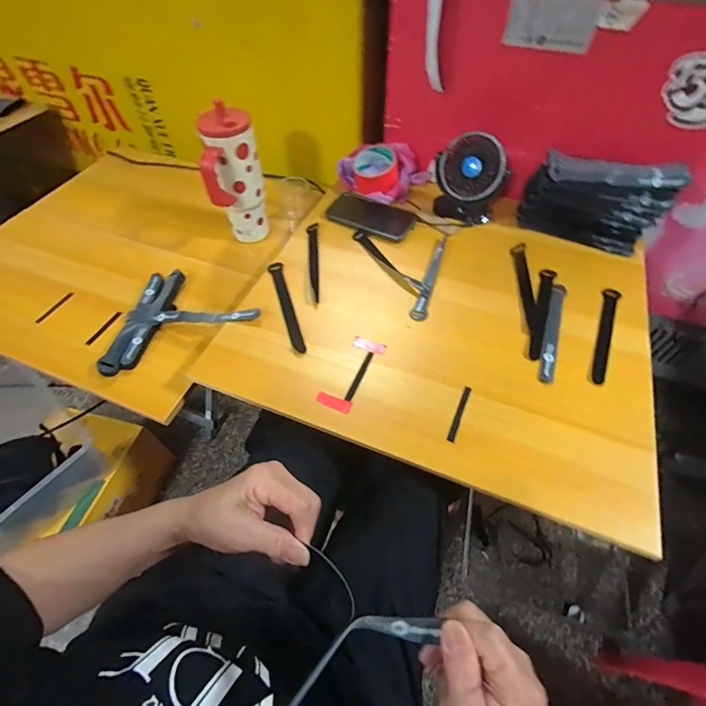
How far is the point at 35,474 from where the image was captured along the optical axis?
680 millimetres

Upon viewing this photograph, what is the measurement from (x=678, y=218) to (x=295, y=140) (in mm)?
835

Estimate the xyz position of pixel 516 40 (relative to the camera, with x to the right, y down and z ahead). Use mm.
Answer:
(255, -487, 593)

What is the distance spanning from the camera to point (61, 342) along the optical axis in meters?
0.895

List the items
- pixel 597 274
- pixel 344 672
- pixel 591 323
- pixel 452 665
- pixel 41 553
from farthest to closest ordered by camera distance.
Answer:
pixel 597 274 → pixel 591 323 → pixel 344 672 → pixel 41 553 → pixel 452 665

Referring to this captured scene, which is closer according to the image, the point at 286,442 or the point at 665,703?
the point at 286,442

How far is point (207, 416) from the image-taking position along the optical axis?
40.29 inches

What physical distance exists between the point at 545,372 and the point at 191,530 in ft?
1.530

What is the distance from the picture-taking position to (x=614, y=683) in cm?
75.2

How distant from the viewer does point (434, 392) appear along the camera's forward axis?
0.519 metres

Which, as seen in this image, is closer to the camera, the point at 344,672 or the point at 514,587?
the point at 344,672

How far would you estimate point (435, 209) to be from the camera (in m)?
0.742

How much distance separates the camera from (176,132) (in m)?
1.034

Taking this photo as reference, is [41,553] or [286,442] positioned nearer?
[41,553]

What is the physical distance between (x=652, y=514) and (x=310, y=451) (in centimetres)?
39.7

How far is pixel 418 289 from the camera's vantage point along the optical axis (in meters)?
0.615

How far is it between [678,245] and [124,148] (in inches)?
57.39

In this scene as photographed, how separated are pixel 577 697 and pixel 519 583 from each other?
20.5 centimetres

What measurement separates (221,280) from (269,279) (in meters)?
0.134

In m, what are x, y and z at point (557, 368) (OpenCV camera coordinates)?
(0.284, 0.022, 0.530)

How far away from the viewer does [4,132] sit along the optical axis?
1055mm

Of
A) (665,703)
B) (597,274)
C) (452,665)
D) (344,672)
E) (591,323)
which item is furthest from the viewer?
(665,703)

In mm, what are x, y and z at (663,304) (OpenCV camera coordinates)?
(664, -104, 814)
